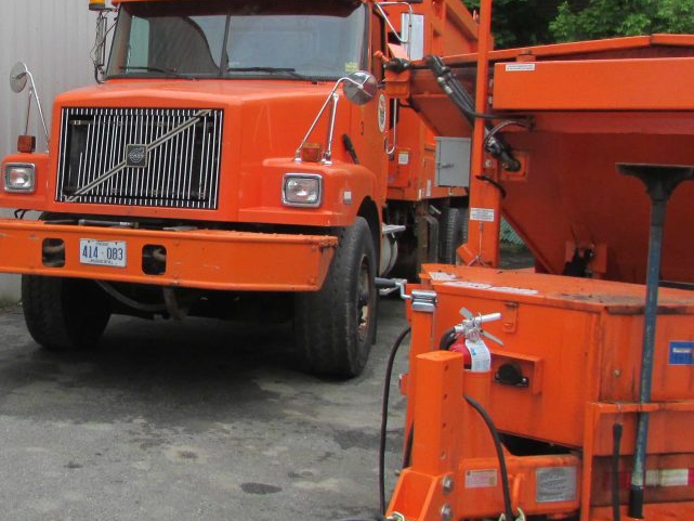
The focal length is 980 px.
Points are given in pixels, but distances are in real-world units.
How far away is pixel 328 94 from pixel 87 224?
1794mm

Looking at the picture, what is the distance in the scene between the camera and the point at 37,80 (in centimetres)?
979

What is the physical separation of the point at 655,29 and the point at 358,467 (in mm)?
13384

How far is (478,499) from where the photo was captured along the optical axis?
10.1 ft

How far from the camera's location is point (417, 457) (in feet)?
9.80

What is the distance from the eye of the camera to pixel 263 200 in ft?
19.9

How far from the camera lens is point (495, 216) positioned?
4.61 meters

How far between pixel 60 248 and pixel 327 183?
1.69m

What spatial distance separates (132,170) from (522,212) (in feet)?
8.31

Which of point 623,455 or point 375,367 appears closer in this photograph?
point 623,455

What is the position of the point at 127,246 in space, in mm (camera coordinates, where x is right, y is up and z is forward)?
(-1305, 84, 5782)

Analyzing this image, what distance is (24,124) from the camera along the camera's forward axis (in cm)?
978

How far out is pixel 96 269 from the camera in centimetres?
586

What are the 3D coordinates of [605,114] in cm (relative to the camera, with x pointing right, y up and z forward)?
(107, 61, 414)

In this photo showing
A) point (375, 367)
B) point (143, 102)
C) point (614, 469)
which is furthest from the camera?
point (375, 367)

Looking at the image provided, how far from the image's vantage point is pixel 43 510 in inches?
169

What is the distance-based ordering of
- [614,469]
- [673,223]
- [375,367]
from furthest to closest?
[375,367] > [673,223] > [614,469]

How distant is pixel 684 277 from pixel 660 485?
1998 mm

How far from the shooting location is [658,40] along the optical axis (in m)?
3.98

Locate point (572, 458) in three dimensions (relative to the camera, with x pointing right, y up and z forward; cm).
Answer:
(73, -64, 323)

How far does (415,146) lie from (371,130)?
1.38 metres

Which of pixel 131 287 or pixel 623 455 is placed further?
pixel 131 287

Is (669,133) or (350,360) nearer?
(669,133)
